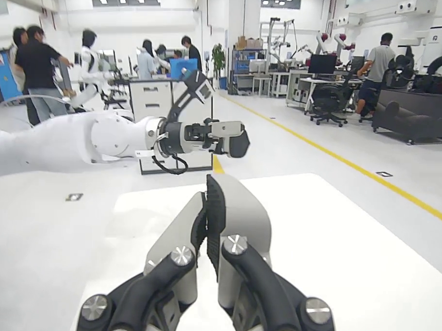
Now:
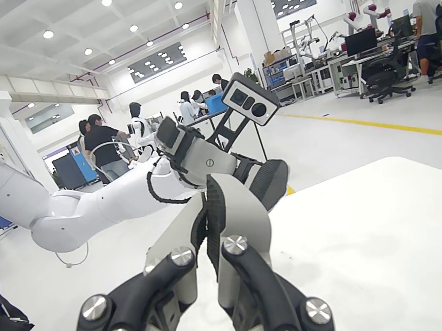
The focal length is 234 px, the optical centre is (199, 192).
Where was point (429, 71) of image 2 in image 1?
[363, 111]
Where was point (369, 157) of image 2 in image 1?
[293, 167]
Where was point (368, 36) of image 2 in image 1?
[329, 61]
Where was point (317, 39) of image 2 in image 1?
[288, 45]
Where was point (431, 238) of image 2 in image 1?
[318, 240]
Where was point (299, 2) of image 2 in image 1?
[285, 0]
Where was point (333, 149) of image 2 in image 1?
[267, 151]
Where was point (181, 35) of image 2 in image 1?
out of view
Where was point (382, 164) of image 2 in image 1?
[303, 177]
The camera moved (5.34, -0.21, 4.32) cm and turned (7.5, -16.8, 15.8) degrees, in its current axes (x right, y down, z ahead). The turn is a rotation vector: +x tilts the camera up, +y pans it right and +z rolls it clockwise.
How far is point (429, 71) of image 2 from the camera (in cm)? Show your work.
Match in image 1: (363, 111)
Lens distortion: too large to triangulate
Estimated depth ~ 394.2 cm
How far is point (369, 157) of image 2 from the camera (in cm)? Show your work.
Match in image 1: (293, 167)
Lens distortion: small
Corrected for the turn = (293, 167) rotated by (-7.5, 16.8, -15.8) degrees = (375, 157)
Disparity in x = 375 - 369 = 6 px, too small to triangulate
Estimated depth ~ 231.0 cm
